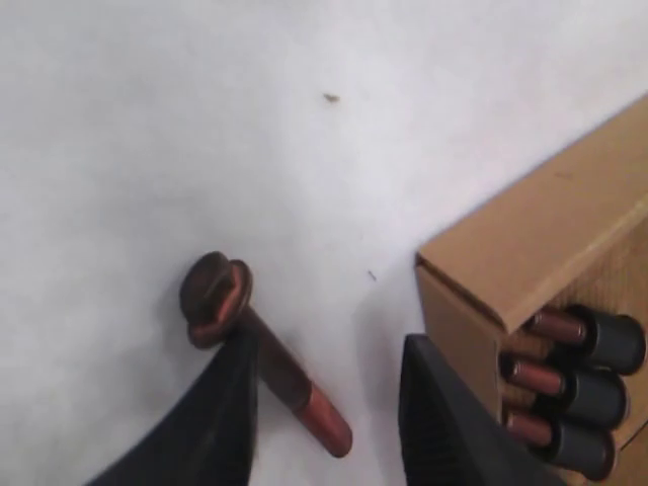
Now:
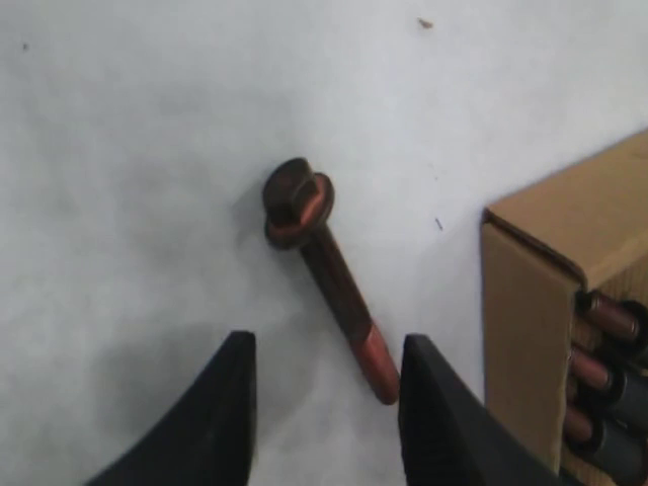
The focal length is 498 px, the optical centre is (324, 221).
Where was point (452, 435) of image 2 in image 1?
on the gripper
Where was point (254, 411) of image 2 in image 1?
on the gripper
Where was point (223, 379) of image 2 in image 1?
on the gripper
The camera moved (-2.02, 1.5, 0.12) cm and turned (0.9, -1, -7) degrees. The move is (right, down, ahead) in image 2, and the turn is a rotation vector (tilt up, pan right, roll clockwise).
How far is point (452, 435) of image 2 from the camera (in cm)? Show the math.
Match in image 1: it moves with the camera, so can't triangulate
Estimated depth ≈ 8.2 cm
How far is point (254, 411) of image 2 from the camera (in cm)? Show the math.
Match in image 1: it moves with the camera, so can't triangulate
Estimated depth ≈ 11.4 cm
